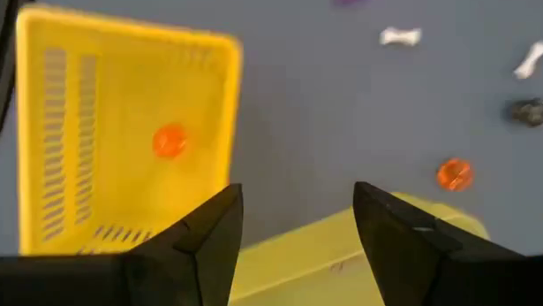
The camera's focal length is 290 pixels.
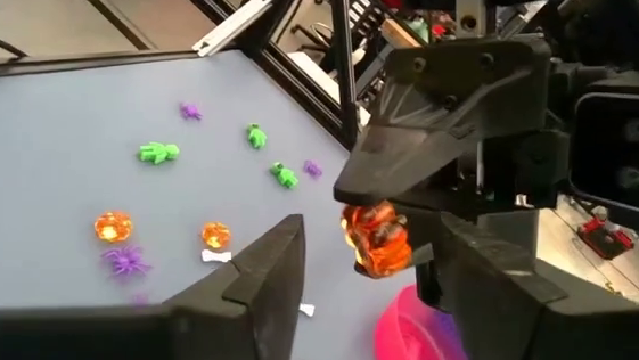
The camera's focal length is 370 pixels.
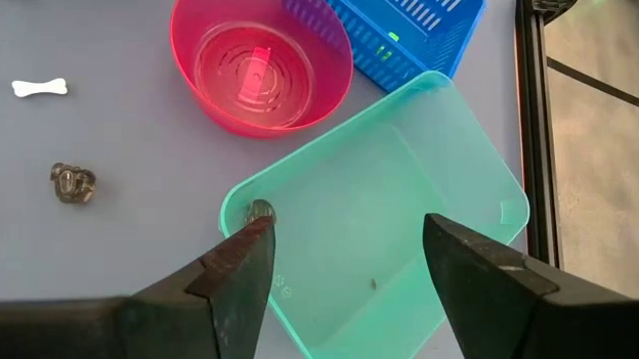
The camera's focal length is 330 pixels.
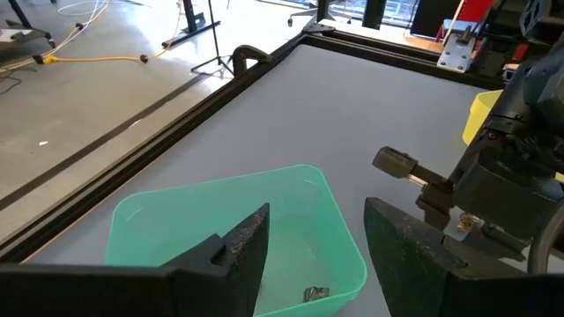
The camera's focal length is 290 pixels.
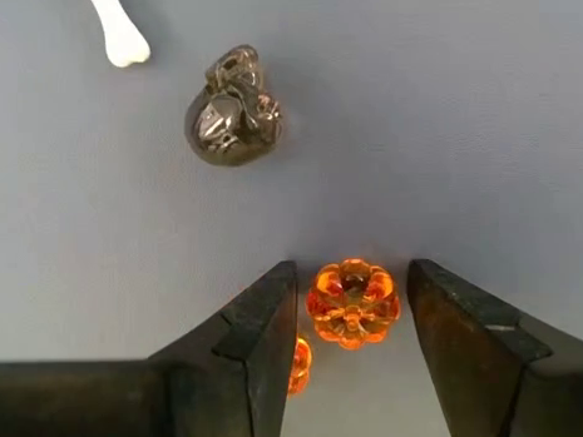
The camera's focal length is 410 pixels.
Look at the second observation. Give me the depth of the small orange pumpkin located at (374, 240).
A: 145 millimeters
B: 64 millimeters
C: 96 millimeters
C

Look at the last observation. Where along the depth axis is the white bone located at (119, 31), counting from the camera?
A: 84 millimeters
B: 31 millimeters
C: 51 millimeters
A

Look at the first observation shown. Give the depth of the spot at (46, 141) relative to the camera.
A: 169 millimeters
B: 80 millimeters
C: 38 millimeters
A

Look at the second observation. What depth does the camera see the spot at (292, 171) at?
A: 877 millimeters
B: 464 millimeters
B

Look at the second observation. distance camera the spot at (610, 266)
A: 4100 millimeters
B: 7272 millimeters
A

